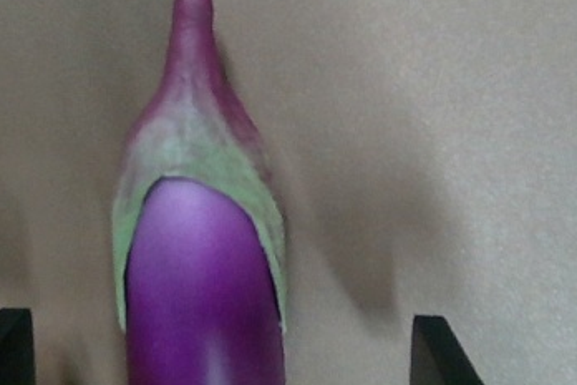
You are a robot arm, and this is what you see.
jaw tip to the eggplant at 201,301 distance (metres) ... 0.049
